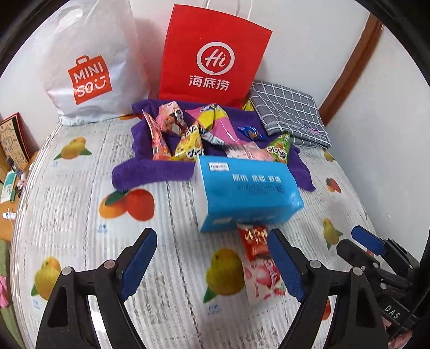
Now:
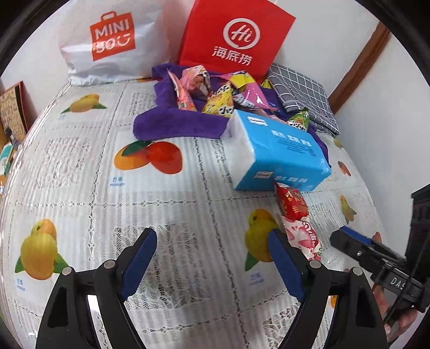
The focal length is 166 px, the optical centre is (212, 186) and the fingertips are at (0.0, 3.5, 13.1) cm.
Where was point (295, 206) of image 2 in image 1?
[255, 247]
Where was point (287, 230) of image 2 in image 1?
[245, 269]
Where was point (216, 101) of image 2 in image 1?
[185, 145]
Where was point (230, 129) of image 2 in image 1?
[195, 175]
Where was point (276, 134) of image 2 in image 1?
[236, 178]
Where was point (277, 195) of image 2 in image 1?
[240, 236]
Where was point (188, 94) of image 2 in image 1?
[161, 137]
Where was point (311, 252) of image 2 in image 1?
[270, 288]
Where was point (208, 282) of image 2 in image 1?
[172, 310]
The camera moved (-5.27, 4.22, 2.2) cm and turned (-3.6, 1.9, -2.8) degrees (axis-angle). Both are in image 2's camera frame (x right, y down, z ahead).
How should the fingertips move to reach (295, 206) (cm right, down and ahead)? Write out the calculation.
Match in image 1: (255, 247)
Lens distortion: too large to triangulate
Depth by eye ≈ 17.1 cm
Right of the camera ≈ 9.5 cm
Down from the camera ≈ 2.3 cm
From the fingertips = (right, down, depth) − fingertips = (9.5, 2.3, 17.1) − (0.0, 3.5, 13.1) = (9.5, -1.2, 4.0) cm
Between the fingers? no
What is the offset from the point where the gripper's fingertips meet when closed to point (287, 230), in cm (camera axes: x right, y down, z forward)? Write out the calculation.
Match in image 1: (245, 269)
Lens distortion: too large to triangulate
Depth by eye ≈ 15.8 cm
Right of the camera ≈ 7.9 cm
Down from the camera ≈ 4.7 cm
From the fingertips = (right, down, depth) − fingertips = (7.9, 4.7, 15.8) − (0.0, 3.5, 13.1) = (7.9, 1.2, 2.7) cm
Between the fingers? no
